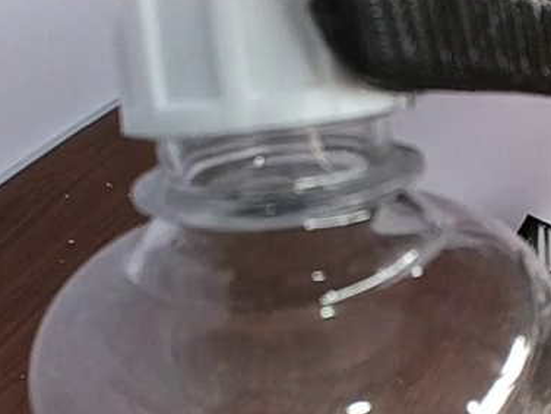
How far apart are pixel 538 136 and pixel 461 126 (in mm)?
117

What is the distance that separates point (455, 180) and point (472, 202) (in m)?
0.05

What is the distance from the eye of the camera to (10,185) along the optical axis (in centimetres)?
60.2

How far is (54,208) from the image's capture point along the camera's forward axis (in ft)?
1.90

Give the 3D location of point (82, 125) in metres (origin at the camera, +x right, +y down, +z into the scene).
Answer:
(-0.306, -0.130, 0.733)

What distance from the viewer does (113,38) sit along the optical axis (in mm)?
751

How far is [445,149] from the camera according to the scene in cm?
70.6

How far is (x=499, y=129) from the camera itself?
0.66 metres

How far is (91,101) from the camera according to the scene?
76.5cm

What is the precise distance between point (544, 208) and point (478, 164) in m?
0.13

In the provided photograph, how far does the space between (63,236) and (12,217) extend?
8.1 cm

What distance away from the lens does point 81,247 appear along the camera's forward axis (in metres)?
0.54

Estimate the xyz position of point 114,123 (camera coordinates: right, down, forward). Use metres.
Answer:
(-0.256, -0.132, 0.749)

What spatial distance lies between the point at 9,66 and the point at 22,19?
6.4 centimetres

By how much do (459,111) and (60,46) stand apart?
1.929 ft

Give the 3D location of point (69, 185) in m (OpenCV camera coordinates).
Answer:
(-0.275, -0.030, 0.619)

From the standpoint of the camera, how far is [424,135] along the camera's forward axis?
707 mm

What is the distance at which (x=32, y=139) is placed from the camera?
0.67 metres
